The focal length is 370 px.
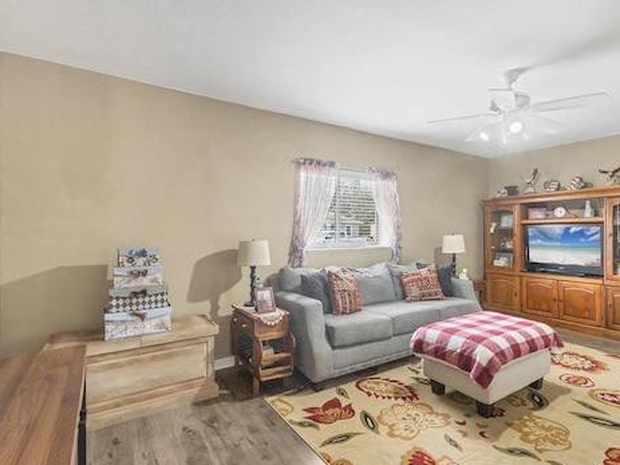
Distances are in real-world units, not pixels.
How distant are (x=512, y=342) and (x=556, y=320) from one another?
107 inches

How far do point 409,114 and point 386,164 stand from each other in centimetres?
101

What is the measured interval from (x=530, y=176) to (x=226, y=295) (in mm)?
4759

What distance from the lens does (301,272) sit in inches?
147

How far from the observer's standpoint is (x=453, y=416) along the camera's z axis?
99.9 inches

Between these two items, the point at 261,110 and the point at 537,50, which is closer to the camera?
the point at 537,50

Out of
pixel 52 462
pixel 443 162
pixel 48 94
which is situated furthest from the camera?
pixel 443 162

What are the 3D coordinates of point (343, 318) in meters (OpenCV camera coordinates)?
(0.33, 0.78, 3.36)

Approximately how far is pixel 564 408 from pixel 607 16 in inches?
103

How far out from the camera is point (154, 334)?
287 centimetres

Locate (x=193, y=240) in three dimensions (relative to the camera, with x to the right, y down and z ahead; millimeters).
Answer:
(-1038, 67, 3470)

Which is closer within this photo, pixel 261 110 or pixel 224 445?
pixel 224 445

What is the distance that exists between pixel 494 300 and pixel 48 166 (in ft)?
18.4

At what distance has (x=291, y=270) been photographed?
3728mm

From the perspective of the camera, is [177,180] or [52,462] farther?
[177,180]

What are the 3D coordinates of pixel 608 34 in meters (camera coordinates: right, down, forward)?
(1.91, -1.26, 2.10)

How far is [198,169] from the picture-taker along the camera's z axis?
11.4 feet

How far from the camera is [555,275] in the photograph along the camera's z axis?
4632mm

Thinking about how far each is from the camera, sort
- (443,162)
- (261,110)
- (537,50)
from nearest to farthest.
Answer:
1. (537,50)
2. (261,110)
3. (443,162)

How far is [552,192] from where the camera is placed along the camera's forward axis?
465 centimetres

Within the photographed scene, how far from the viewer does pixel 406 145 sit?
16.2 feet

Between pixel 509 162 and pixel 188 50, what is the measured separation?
5.07m

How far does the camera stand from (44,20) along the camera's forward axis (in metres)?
2.37
